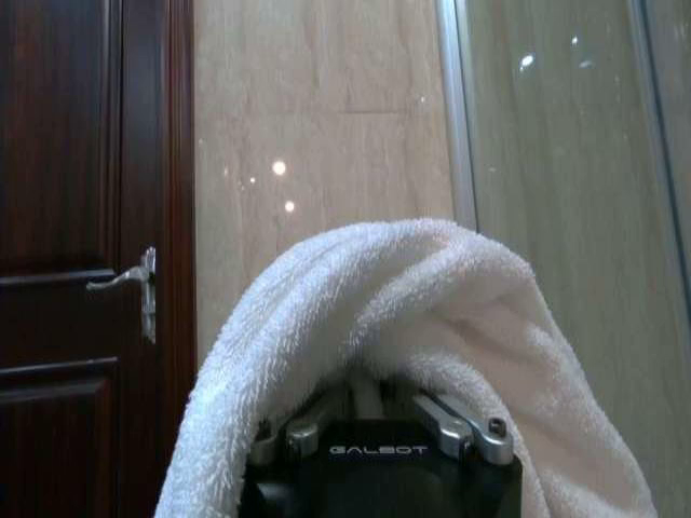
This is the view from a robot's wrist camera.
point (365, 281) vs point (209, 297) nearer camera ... point (365, 281)
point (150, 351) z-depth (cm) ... 70
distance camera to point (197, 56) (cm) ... 68
